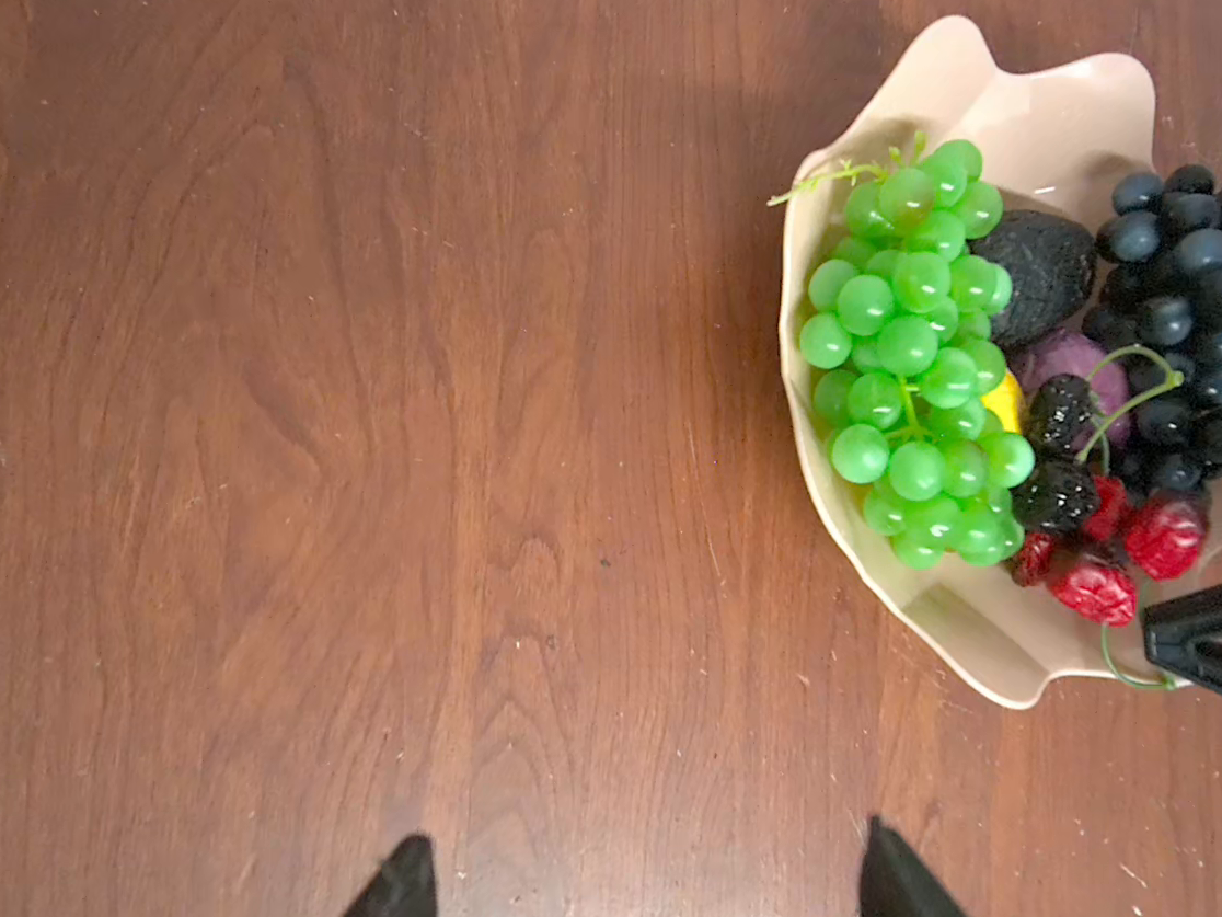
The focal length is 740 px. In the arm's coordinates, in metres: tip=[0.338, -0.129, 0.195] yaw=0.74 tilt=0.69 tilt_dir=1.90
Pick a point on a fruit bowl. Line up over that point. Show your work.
Fruit bowl: pixel (1061, 125)
Where the gripper would land: (490, 674)
Gap right in the picture ≈ 0.233 m
Gap up in the picture ≈ 0.209 m
Picture right, in the arm's axes = (cos(yaw), sin(yaw)) = (cos(0.74), sin(0.74)) = (0.738, 0.674)
Picture up, in the arm's axes = (-sin(yaw), cos(yaw)) = (-0.674, 0.738)
Move = gap right * picture right + gap up * picture up = 0.233 * (0.738, 0.674) + 0.209 * (-0.674, 0.738) = (0.031, 0.311) m
Target = tip + move = (0.338, -0.129) + (0.031, 0.311) = (0.369, 0.182) m
Distance to move = sqrt(0.031^2 + 0.311^2) = 0.313 m
Lined up before the move (within 0.02 m)? 0.313 >= 0.02, so no
